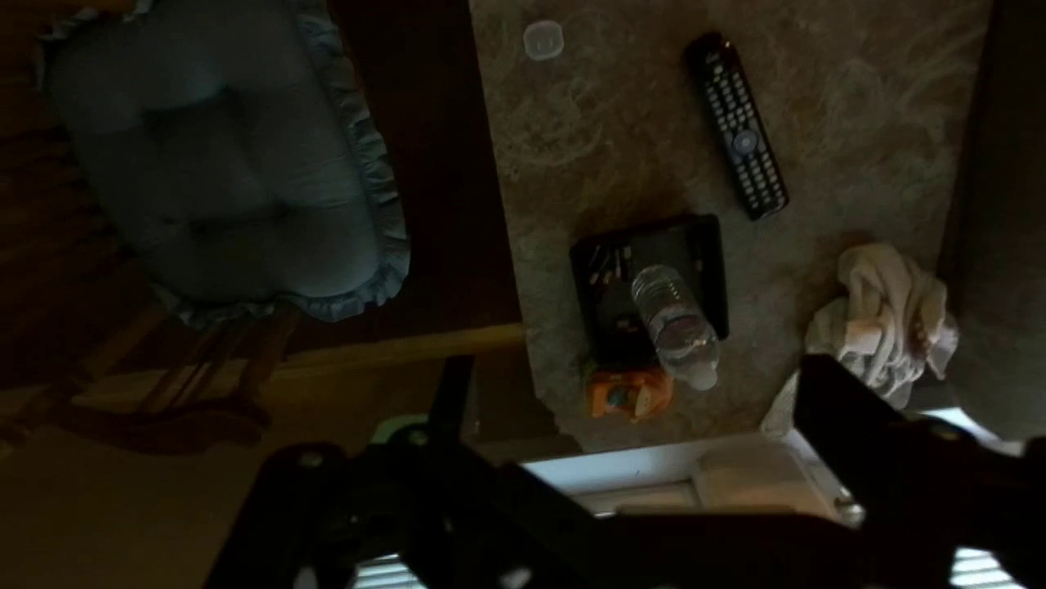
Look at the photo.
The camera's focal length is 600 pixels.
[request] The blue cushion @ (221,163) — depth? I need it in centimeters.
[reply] Approximately 78.4 centimeters.
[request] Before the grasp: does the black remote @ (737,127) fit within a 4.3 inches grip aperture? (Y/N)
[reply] Y
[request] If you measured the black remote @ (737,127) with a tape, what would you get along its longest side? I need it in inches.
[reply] My estimate is 8.3 inches.
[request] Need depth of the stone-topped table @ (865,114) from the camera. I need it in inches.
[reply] It's roughly 26.1 inches from the lens.
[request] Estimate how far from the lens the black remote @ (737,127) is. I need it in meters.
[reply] It's 0.637 meters away.
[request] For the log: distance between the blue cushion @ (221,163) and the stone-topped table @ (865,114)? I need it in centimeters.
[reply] Roughly 78.2 centimeters.
